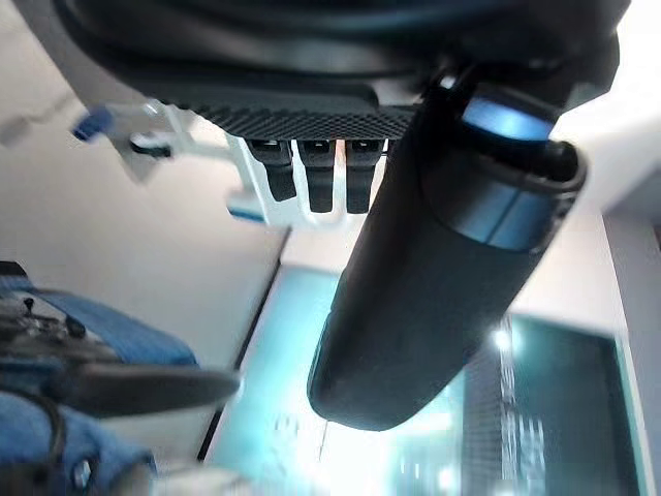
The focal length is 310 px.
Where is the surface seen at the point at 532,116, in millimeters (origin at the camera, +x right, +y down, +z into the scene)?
(25, -19, 42)

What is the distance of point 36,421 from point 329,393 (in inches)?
8.72

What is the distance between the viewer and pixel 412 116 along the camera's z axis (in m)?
0.054

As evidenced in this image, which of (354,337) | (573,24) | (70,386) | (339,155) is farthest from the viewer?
(70,386)

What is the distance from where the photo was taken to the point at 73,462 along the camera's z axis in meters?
0.185

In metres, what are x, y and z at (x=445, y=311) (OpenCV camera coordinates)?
(0.017, 0.009, 0.053)

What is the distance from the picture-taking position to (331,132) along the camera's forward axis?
0.072 metres

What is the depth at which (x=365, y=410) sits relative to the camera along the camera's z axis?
0.072m

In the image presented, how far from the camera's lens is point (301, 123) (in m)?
0.064

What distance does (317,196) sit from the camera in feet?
0.553

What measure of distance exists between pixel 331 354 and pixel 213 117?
54mm

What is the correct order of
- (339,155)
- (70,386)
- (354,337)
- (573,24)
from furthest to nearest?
1. (70,386)
2. (339,155)
3. (354,337)
4. (573,24)

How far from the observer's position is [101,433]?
0.689 ft

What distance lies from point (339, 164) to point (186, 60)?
0.159m

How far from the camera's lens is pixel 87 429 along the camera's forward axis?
0.204m

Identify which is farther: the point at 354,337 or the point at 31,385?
the point at 31,385

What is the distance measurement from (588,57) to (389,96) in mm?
26

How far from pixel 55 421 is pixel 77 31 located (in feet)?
0.799

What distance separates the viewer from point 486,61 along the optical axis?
4.1cm

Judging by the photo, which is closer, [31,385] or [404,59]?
[404,59]

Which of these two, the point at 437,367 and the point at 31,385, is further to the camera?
the point at 31,385

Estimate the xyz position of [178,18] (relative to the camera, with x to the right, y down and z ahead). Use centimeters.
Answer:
(-2.1, -3.1, 4.0)
